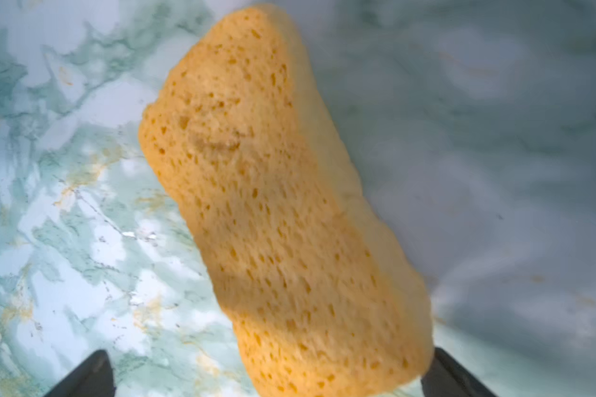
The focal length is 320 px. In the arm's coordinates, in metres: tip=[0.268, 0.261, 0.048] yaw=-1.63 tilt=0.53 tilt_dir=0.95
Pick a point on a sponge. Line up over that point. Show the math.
Sponge: pixel (318, 288)
Going straight down, the gripper lands at: (264, 359)
Gap right in the image ≈ 0.015 m
Gap up in the image ≈ 0.025 m
Image right, in the arm's axes = (cos(yaw), sin(yaw)) = (cos(-1.63), sin(-1.63)) = (-0.059, -0.998)
Image up, in the arm's axes = (-sin(yaw), cos(yaw)) = (0.998, -0.059)
Move = gap right * image right + gap up * image up = 0.015 * (-0.059, -0.998) + 0.025 * (0.998, -0.059) = (0.024, -0.016) m
Goal = tip + move = (0.268, 0.261) + (0.024, -0.016) = (0.292, 0.245) m
Length of the move = sqrt(0.024^2 + (-0.016)^2) = 0.029 m
Lined up already (within 0.02 m)? 0.029 >= 0.02, so no
